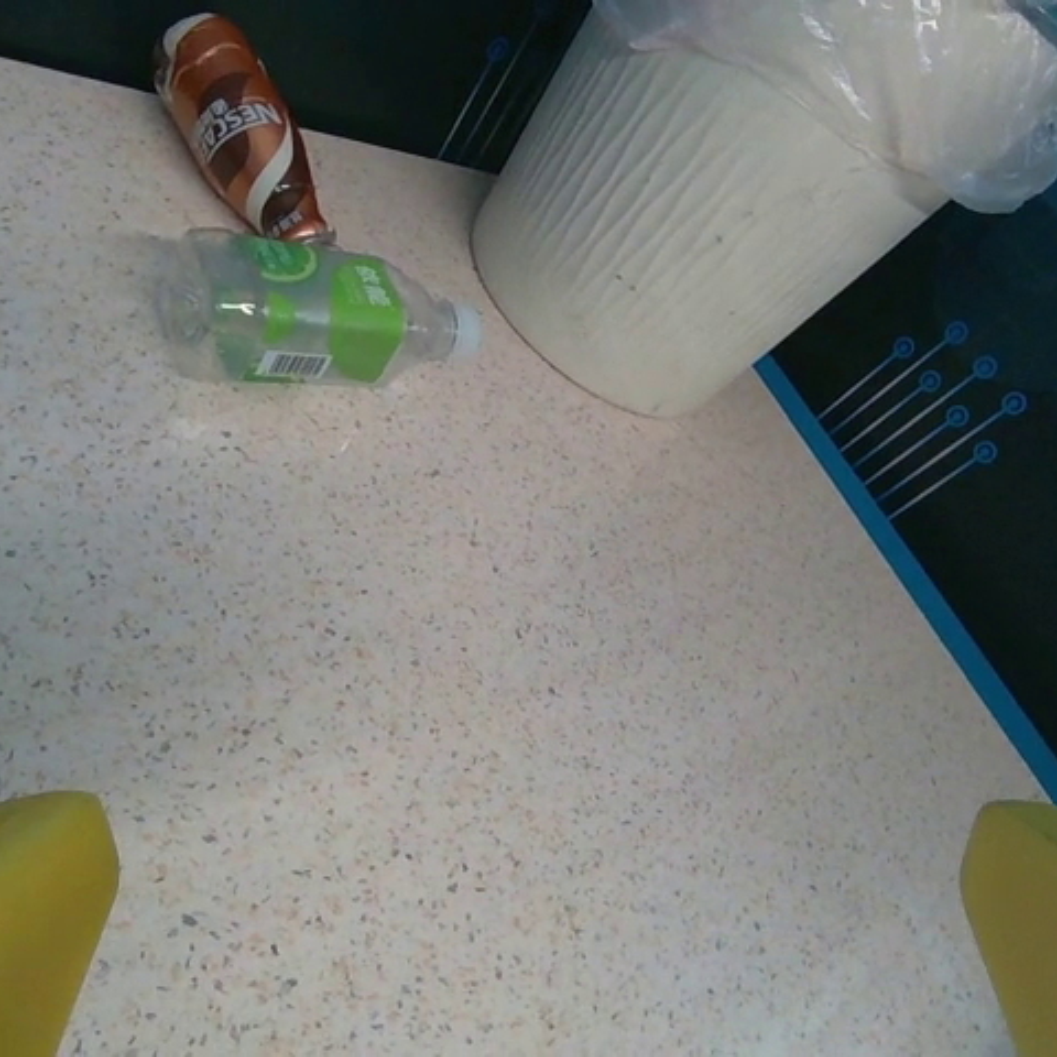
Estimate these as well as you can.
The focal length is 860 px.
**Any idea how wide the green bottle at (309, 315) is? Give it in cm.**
That'd be about 6.5 cm.

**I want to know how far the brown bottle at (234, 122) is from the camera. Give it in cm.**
44.4 cm, roughly.

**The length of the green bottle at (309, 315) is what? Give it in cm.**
It measures roughly 16.1 cm.

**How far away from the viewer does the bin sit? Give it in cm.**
About 48.0 cm from the camera.

